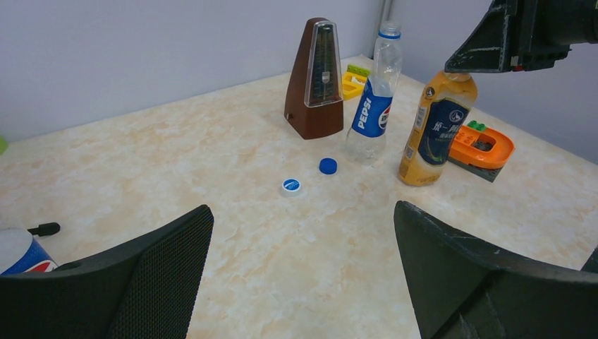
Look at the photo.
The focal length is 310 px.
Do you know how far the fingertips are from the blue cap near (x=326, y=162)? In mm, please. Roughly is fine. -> I estimate 373 millimeters.
